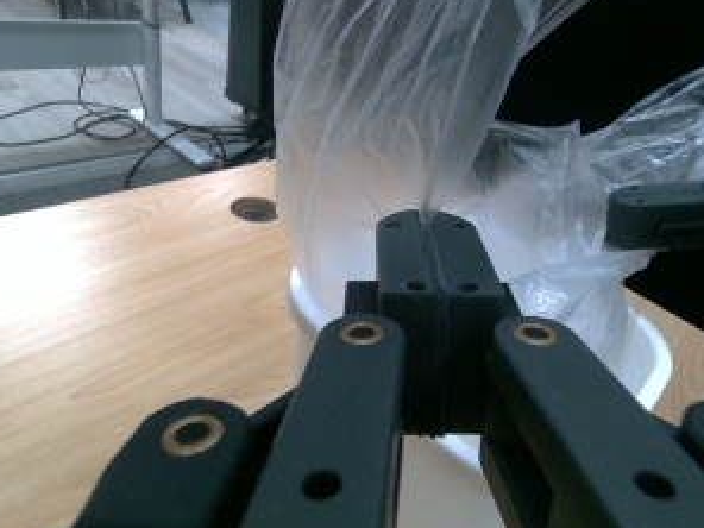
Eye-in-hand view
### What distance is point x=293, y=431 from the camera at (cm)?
It's about 5.8 centimetres away.

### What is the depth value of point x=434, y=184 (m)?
Close to 0.121 metres.

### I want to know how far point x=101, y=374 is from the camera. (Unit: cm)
33.0 centimetres.

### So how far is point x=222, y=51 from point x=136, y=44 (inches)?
50.4 inches

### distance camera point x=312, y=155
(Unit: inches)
Estimated at 5.8 inches.

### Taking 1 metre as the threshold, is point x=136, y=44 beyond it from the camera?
Yes.

